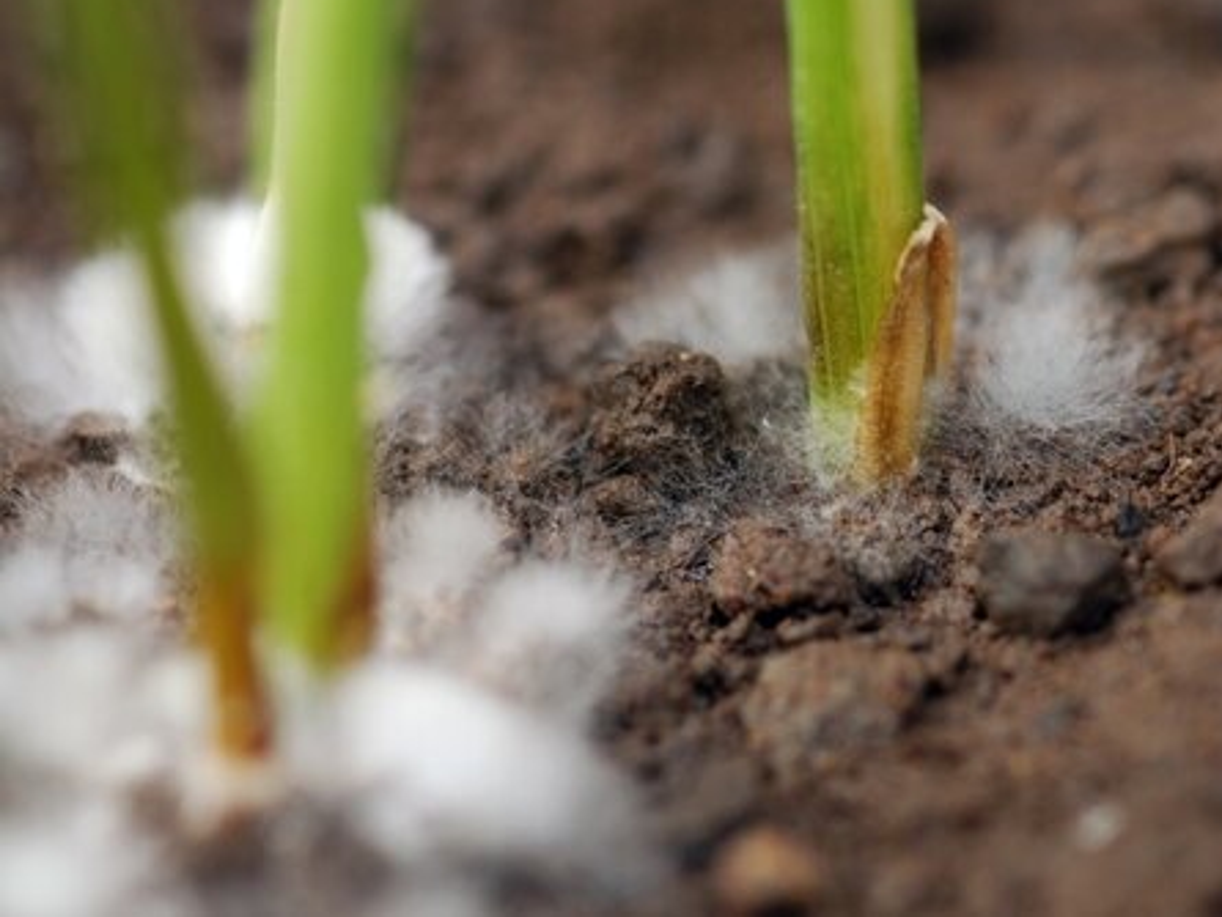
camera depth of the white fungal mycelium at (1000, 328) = 15.1 cm
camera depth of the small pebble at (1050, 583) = 13.0 cm
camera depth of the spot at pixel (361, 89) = 11.5 cm
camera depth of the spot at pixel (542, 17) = 19.7 cm
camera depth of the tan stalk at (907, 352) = 13.7 cm
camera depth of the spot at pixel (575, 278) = 16.7 cm
